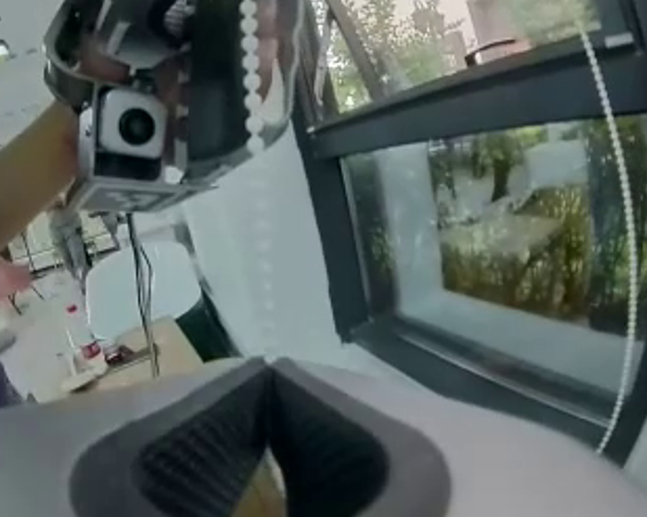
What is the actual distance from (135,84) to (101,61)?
2.2 centimetres

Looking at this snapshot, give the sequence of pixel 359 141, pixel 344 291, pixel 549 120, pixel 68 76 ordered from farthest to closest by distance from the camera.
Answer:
1. pixel 344 291
2. pixel 359 141
3. pixel 549 120
4. pixel 68 76

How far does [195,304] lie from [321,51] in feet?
3.82

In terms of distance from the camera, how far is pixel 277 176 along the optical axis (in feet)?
2.62

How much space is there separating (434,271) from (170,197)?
104.6 centimetres

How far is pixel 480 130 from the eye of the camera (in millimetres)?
452

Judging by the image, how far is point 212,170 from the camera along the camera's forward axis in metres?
0.15

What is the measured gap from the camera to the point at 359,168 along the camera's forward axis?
3.023ft

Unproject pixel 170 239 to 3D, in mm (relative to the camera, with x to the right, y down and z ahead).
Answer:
(-1259, -130, 2415)

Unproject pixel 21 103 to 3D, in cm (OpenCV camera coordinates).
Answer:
(-426.8, -207.3, 290.6)

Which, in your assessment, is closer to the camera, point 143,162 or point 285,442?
point 285,442

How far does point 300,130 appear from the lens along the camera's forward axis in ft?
2.62

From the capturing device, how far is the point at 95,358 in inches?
33.64

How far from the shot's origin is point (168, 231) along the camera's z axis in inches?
95.74

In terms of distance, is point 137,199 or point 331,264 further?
point 331,264

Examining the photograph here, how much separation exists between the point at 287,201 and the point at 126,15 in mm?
737

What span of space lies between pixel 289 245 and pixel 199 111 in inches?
28.94

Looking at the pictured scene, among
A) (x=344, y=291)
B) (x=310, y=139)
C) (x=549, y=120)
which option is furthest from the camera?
(x=344, y=291)

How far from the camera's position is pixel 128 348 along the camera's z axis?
92.8cm

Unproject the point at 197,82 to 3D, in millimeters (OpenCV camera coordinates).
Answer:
(-59, -84, 128)

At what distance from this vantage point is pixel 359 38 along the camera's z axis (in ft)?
2.52

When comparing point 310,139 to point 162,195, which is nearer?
point 162,195

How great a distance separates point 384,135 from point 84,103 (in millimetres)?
588
